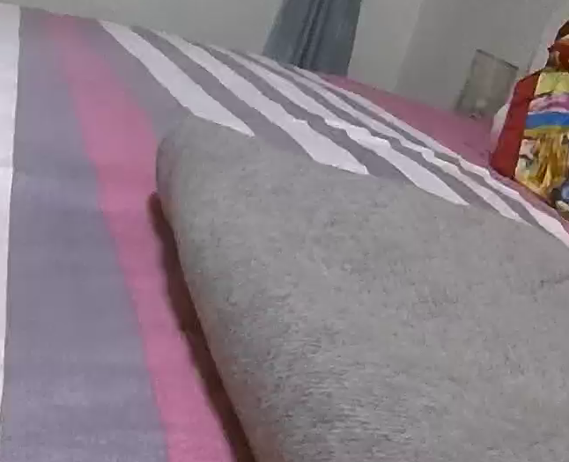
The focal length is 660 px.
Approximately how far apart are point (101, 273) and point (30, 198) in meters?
0.076

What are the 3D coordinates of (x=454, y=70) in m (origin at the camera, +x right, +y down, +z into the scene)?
(0.563, -0.539, 2.078)

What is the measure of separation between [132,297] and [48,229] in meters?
0.061

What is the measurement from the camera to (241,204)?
0.255m

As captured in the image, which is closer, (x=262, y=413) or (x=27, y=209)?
(x=262, y=413)

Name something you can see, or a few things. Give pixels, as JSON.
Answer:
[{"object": "folded grey pants", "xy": [387, 346]}]

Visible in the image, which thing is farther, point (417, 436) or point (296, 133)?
point (296, 133)

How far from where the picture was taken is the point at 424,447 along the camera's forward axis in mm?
141

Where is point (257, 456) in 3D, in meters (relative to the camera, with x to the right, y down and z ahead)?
(-0.006, 0.059, 0.166)

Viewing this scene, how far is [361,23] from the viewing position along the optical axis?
2114 mm

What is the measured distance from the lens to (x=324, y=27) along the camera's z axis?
1978mm

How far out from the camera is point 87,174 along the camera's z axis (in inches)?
13.62

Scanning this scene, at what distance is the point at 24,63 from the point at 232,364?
0.489m

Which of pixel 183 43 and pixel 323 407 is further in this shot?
pixel 183 43

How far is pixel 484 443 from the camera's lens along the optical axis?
0.145 m

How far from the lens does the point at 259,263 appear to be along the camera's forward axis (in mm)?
217

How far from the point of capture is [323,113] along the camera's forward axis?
2.702 ft

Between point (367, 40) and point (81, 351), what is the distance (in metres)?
2.105
